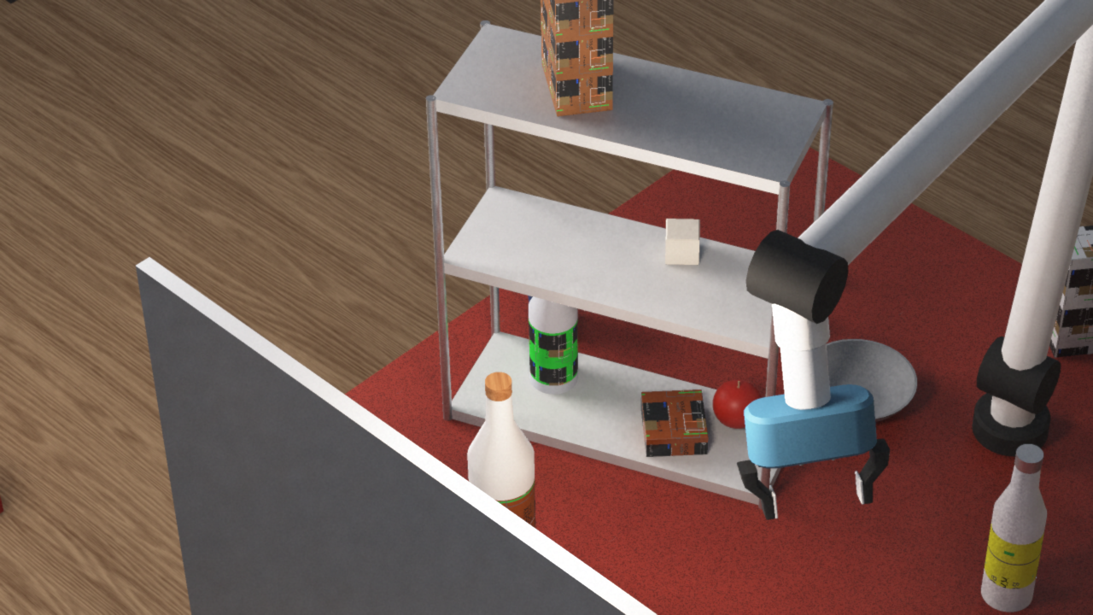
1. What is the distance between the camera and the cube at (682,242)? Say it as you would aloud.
Two hundred ninety-six centimetres
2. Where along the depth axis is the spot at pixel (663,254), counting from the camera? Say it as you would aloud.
Three hundred centimetres
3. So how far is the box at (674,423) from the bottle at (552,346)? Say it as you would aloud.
Eighteen centimetres
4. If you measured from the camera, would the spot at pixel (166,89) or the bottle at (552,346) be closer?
The bottle at (552,346)
